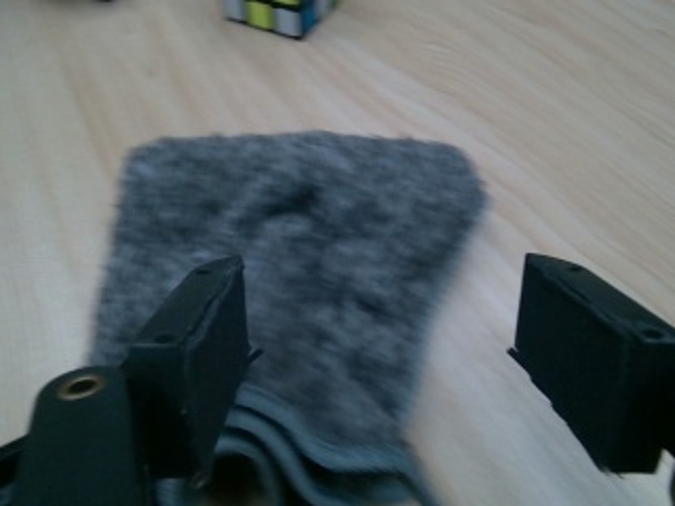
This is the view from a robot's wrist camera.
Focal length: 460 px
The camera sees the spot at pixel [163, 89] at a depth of 10 inches.
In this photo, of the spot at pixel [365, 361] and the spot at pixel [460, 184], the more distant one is the spot at pixel [460, 184].
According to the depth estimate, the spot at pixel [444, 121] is 9 inches from the camera.
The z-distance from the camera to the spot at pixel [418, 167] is 8 inches.
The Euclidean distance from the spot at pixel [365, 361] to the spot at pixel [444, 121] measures 5 inches.
